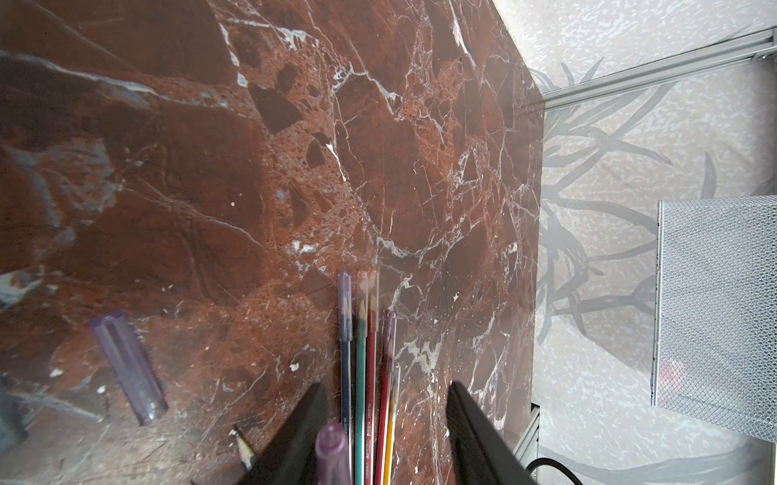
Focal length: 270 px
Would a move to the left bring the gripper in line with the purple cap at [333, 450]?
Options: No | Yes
Yes
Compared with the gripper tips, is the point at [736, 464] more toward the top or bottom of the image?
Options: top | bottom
bottom
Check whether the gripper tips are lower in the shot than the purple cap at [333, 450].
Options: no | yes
no
